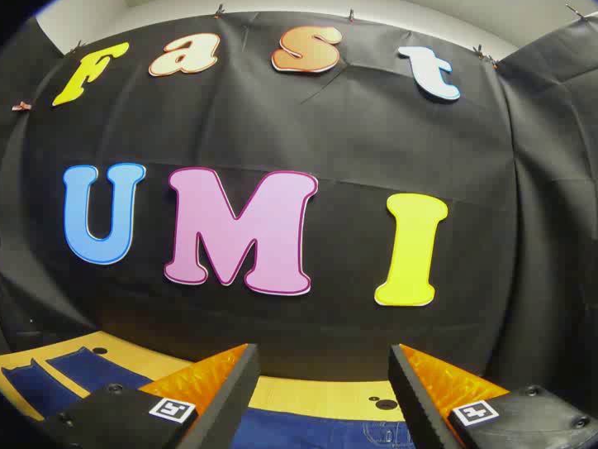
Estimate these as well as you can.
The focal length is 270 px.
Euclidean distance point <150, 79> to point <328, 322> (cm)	97
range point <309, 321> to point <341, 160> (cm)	46
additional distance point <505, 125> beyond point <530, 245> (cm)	9
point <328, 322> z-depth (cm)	61
